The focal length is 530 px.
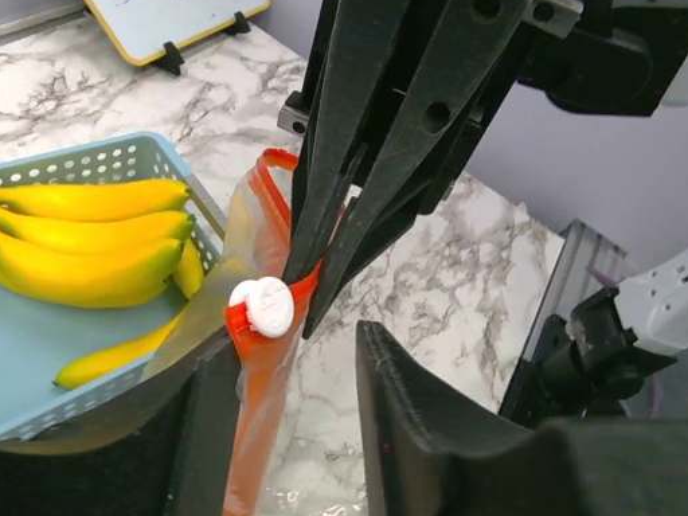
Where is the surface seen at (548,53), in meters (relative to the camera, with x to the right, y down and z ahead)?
(0.089, -0.089, 0.232)

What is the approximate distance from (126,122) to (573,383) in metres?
0.569

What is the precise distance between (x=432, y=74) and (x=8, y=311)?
16.53 inches

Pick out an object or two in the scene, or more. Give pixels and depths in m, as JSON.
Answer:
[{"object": "white slider", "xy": [260, 308], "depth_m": 0.135}]

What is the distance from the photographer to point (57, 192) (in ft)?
1.410

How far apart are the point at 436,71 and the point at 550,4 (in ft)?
0.140

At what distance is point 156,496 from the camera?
6.7 cm

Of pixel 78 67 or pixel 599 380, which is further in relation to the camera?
pixel 78 67

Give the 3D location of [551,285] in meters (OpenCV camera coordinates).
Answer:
(0.275, 0.037, 0.706)

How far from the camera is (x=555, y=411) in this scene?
1.869 feet

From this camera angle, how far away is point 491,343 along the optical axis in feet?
1.996

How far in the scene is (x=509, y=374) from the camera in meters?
0.592

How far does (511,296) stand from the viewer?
66.6 cm

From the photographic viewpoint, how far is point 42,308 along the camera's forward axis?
0.437 metres

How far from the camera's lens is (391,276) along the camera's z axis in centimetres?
61.4

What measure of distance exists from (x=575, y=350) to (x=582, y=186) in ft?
1.027

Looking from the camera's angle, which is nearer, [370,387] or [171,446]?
[171,446]
